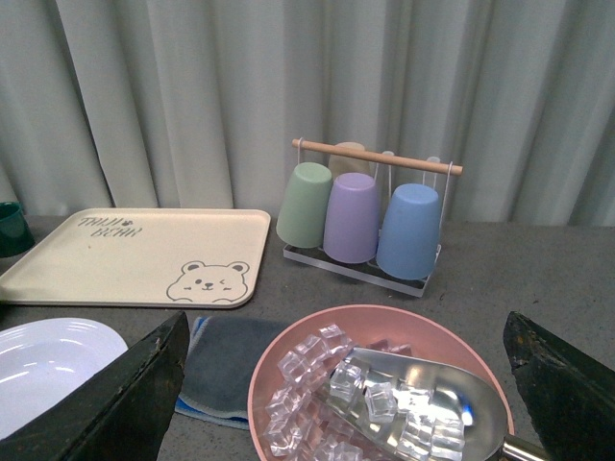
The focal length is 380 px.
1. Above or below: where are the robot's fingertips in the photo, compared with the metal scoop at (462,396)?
Above
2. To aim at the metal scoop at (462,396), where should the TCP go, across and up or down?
112 mm right, then 187 mm down
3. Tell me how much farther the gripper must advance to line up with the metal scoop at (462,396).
Around 118 mm
